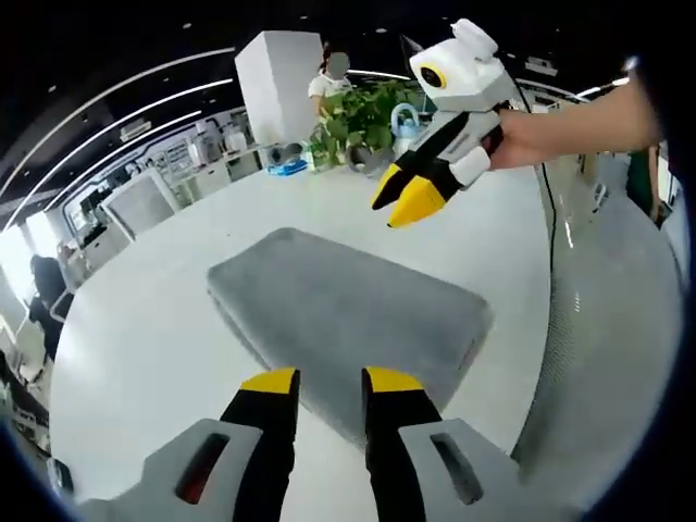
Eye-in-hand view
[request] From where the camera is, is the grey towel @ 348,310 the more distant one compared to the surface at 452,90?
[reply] Yes
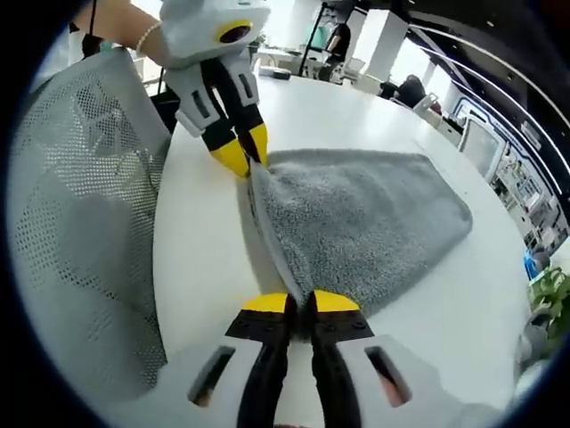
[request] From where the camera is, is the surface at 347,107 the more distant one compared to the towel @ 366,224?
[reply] Yes
